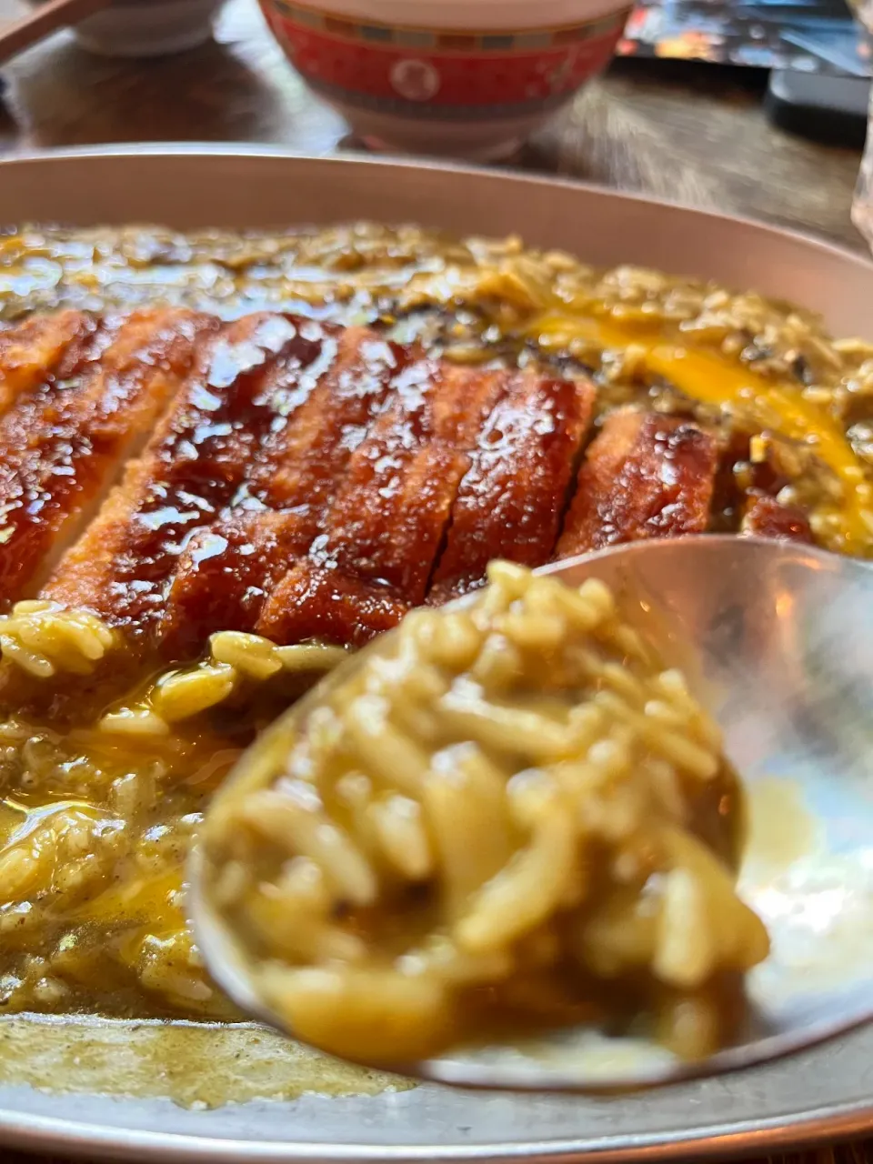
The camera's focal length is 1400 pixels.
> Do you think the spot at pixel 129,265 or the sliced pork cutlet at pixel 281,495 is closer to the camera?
sliced pork cutlet at pixel 281,495
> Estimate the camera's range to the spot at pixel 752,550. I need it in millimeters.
252
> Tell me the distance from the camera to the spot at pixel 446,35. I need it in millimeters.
360
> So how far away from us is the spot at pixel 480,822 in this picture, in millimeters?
208
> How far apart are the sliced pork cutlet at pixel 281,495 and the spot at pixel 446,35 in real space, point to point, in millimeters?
156
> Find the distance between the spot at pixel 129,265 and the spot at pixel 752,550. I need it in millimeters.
180
